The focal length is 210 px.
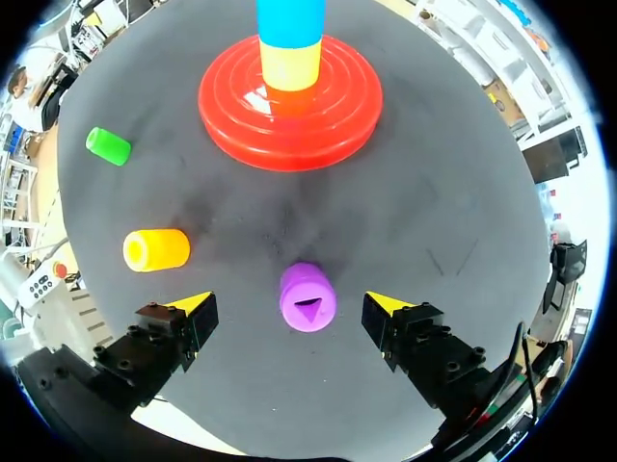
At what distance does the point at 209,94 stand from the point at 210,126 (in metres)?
0.036

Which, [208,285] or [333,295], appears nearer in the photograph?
[333,295]

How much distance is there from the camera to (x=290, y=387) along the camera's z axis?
14.3cm

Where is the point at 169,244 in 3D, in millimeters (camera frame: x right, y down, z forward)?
(-93, 15, 128)

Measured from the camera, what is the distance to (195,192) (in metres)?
0.155

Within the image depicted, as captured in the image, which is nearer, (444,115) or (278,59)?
(278,59)

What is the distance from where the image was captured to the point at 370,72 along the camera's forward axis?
0.466 feet

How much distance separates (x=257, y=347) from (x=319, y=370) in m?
0.057

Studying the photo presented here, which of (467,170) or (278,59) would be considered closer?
(278,59)

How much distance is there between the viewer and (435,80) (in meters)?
0.168

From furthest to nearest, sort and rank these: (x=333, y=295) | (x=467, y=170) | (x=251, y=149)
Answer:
(x=467, y=170)
(x=251, y=149)
(x=333, y=295)

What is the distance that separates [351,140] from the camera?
140 mm

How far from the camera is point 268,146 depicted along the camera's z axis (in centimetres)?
13.5

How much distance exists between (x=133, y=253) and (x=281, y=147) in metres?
0.124

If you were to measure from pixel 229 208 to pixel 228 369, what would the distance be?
14.6cm

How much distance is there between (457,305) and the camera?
148 mm

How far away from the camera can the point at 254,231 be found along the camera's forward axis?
0.153 metres

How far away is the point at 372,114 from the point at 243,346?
221mm

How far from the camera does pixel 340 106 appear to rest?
138 mm

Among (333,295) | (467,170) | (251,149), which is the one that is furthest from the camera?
(467,170)

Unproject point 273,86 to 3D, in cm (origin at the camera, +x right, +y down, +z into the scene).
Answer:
(-1.9, -11.0, 13.4)

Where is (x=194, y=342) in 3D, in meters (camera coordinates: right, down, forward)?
(-0.048, 0.055, 0.075)
